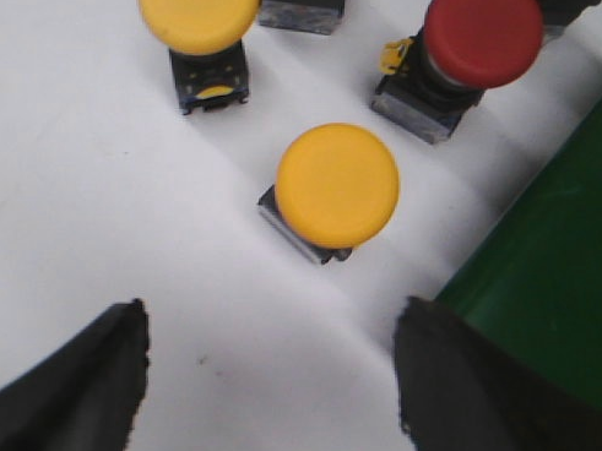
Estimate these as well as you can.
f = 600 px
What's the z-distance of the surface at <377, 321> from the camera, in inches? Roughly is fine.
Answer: 10
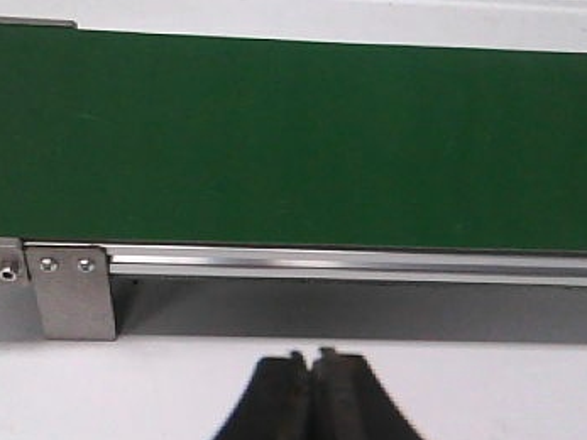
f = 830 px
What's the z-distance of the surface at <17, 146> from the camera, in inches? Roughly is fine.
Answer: 15
